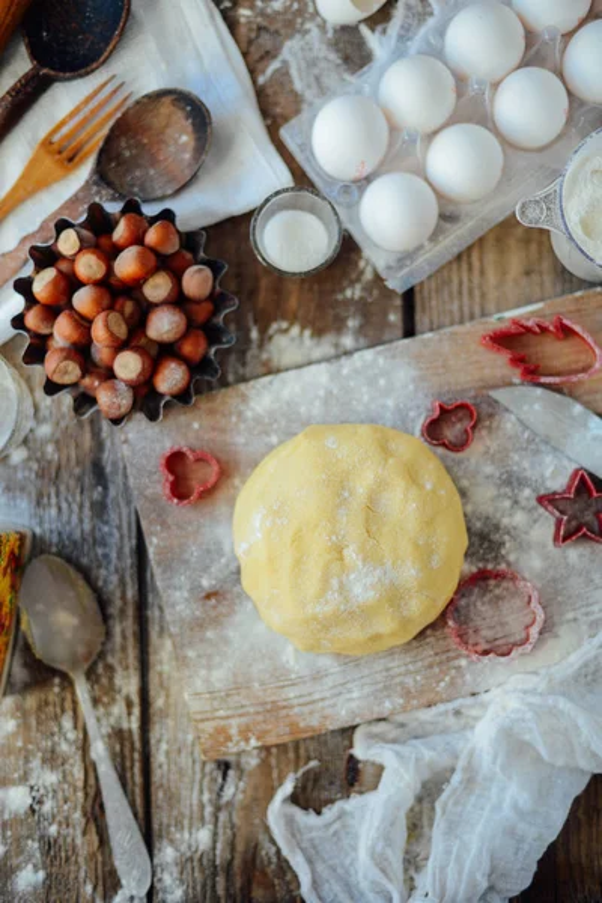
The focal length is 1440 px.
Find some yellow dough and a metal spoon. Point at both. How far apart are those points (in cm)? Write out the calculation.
Yellow dough: pixel (351, 539), depth ~ 80.1 cm
Metal spoon: pixel (74, 652), depth ~ 84.9 cm
Gap in the image plane ~ 17.6 cm
Depth gap = 84.9 - 80.1 = 4.8 cm
Total distance = sqrt(gap in the image plane**2 + depth gap**2) = sqrt(17.6**2 + 4.8**2) = 18.2 cm
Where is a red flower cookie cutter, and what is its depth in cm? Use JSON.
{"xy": [480, 643], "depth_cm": 84.1}
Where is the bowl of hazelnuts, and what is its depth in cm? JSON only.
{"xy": [124, 312], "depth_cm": 79.6}
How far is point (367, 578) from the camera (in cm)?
79.8
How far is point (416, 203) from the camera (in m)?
0.818
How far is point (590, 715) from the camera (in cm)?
81.8
